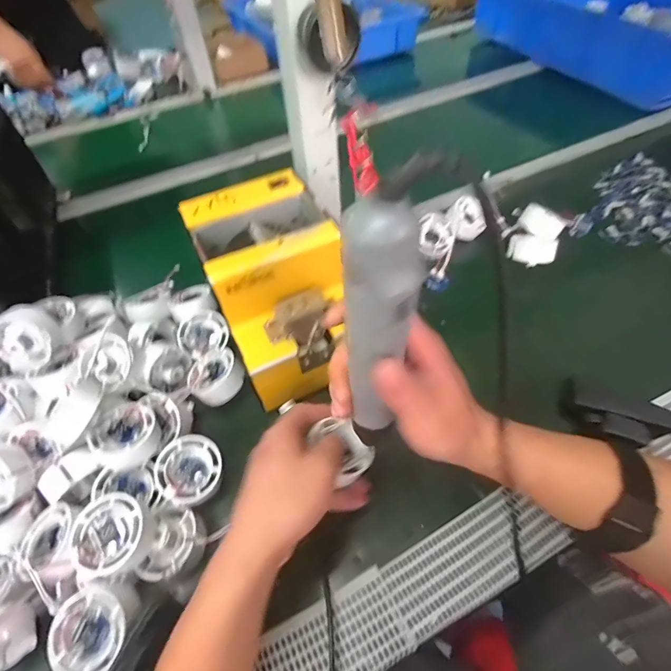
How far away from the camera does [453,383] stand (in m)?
0.249

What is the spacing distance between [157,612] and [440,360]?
261 mm

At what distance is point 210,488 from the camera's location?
34.5 cm

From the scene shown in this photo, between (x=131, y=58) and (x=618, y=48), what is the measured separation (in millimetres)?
1138

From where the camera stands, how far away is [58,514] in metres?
0.332

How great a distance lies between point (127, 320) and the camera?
47.8cm

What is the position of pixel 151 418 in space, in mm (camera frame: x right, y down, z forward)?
(-167, 75, 363)

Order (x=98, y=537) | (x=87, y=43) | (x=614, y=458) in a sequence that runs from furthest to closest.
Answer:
(x=87, y=43) → (x=98, y=537) → (x=614, y=458)

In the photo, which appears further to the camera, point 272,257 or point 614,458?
point 272,257

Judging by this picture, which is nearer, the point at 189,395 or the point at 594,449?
the point at 594,449

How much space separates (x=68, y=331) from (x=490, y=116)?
36.66 inches

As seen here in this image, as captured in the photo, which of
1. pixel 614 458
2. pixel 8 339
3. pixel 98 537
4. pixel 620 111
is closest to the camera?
pixel 614 458

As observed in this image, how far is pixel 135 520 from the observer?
305 millimetres

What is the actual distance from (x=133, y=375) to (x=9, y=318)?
12.0 cm

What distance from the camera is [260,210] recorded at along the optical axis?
0.404 m

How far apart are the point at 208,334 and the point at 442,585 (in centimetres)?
33.0

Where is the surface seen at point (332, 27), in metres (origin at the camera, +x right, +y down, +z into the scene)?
(-0.001, -0.099, 0.128)

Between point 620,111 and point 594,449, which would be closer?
point 594,449

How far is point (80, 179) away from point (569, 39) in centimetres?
126.9

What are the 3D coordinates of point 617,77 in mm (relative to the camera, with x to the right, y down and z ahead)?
(582, -532, 826)

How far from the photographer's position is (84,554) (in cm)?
29.4

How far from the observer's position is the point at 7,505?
339 millimetres

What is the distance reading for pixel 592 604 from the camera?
465 mm
